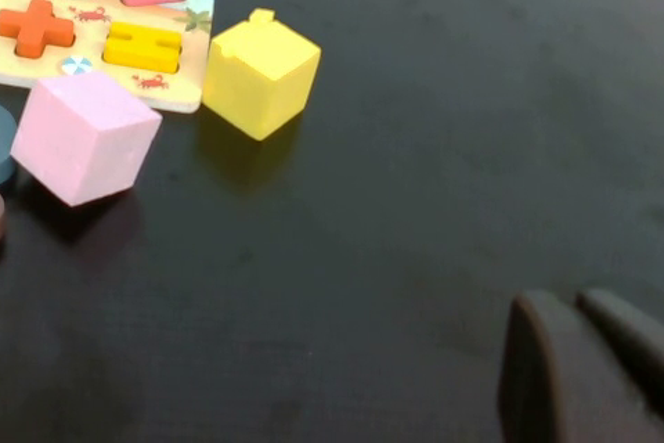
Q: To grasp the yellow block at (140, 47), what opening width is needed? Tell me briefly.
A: Around 0.028m, I'd say.
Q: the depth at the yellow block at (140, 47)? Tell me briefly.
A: Somewhere near 0.321m.
